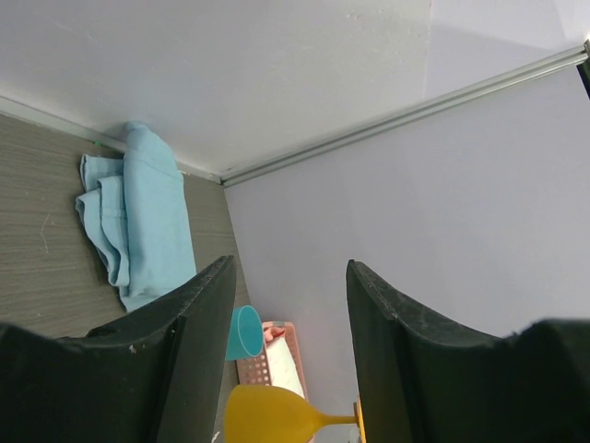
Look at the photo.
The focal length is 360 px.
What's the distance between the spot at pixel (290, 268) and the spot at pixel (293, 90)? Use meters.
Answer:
0.499 meters
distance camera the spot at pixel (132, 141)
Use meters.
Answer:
0.622 meters
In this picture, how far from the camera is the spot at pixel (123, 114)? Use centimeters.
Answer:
62.1 centimeters
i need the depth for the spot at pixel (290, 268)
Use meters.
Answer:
1.018 meters
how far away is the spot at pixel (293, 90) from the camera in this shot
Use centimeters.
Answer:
69.6 centimeters
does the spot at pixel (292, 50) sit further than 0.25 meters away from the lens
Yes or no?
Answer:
Yes
